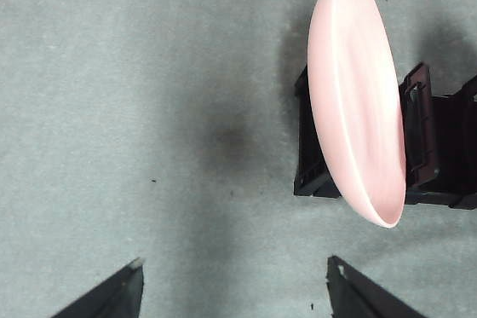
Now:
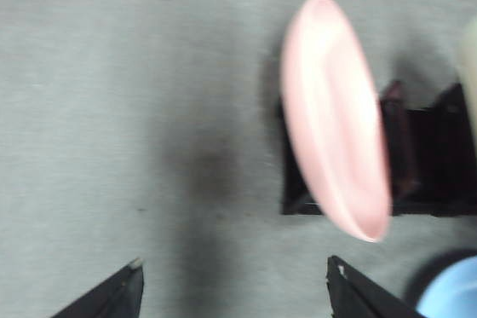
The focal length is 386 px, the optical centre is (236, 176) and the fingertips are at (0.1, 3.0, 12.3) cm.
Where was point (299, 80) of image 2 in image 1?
[325, 53]
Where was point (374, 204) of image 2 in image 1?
[391, 190]
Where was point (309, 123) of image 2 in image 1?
[334, 99]
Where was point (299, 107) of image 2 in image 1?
[324, 83]
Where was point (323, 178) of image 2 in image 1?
[344, 161]
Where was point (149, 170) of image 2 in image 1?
[163, 142]
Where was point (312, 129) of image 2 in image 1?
[336, 106]
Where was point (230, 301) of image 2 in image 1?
[238, 278]
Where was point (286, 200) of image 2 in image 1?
[300, 181]
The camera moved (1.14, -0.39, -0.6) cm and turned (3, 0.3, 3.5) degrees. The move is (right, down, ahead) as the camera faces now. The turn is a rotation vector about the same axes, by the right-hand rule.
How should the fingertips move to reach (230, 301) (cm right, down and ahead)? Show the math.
Match in image 1: (238, 278)
Lens distortion: small
With the camera's turn undone = (238, 278) rotated by (-3, -0.3, -3.5) degrees = (243, 300)
Disparity in x = 243 - 230 = 13 px
Pixels from centre = 243 - 236 = 7 px
Depth = (focal length * move right - pixels from centre * move ahead) / disparity = (386 * 1.14 - 7 * (-0.6)) / 13 = (440.04 - (-4.2)) / 13 = 444.24 / 13 = 34.2 cm
Right of the camera = (x - centre x) * depth / focal length = (230 - 236) * 34.2 / 386 = -0.5 cm
Down from the camera = (y - centre y) * depth / focal length = (301 - 176) * 34.2 / 386 = 11.1 cm
From the fingertips = (right, down, depth) - fingertips = (-0.5, 11.1, 34.2) - (0.1, 3.0, 12.3) = (-0.6, 8.1, 21.9) cm
Between the fingers? no
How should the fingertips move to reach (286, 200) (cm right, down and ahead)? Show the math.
Match in image 1: (300, 181)
Lens distortion: small
With the camera's turn undone = (300, 181) rotated by (-3, -0.3, -3.5) degrees = (299, 197)
Disparity in x = 299 - 286 = 13 px
Pixels from centre = 299 - 236 = 63 px
Depth = (focal length * move right - pixels from centre * move ahead) / disparity = (386 * 1.14 - 63 * (-0.6)) / 13 = (440.04 - (-37.8)) / 13 = 477.84 / 13 = 36.8 cm
Right of the camera = (x - centre x) * depth / focal length = (286 - 236) * 36.8 / 386 = 4.8 cm
Down from the camera = (y - centre y) * depth / focal length = (200 - 176) * 36.8 / 386 = 2.3 cm
From the fingertips = (right, down, depth) - fingertips = (4.8, 2.3, 36.8) - (0.1, 3.0, 12.3) = (4.7, -0.7, 24.5) cm
Between the fingers? no
